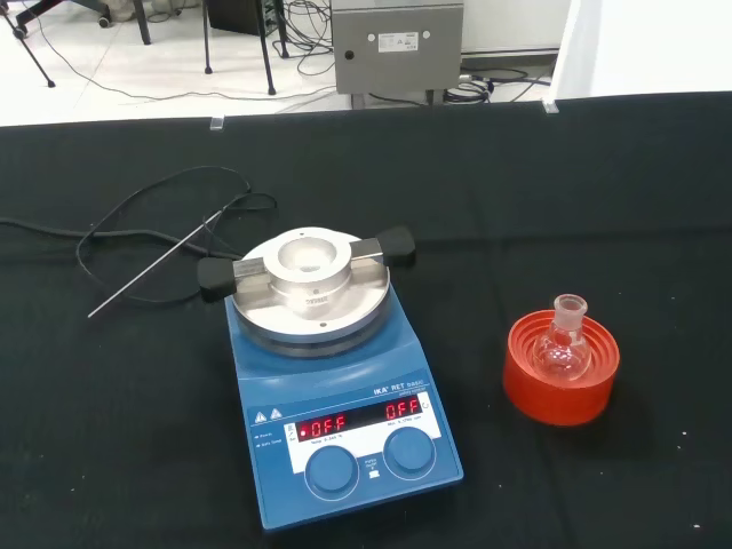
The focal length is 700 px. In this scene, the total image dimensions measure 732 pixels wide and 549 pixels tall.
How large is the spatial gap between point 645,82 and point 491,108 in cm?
69.9

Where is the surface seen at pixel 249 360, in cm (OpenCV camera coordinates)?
(-10.1, 7.2, 58.9)

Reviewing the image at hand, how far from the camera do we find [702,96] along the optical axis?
3.559 feet

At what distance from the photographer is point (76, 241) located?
81.8 centimetres

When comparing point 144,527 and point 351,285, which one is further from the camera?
point 351,285

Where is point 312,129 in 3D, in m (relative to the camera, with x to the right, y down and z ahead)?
(-0.082, -0.213, 1.018)

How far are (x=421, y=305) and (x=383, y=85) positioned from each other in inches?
69.50

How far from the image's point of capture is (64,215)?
2.811 feet

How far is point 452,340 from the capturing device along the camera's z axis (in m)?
0.691

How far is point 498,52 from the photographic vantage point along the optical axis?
9.203ft

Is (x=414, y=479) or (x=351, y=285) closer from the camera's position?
(x=414, y=479)

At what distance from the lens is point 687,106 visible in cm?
105.9

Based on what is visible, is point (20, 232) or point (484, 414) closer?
point (484, 414)

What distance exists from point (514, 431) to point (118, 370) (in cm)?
37.1

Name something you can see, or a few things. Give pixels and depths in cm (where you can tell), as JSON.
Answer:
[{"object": "bright red ribbed ring stand", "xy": [558, 403]}, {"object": "blue hotplate stirrer", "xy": [342, 435], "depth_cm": 55.0}, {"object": "small clear glass round-bottom flask", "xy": [566, 347]}]

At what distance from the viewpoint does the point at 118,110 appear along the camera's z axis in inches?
105.64

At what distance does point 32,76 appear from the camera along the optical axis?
2.907m

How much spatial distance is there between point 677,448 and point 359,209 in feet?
1.458
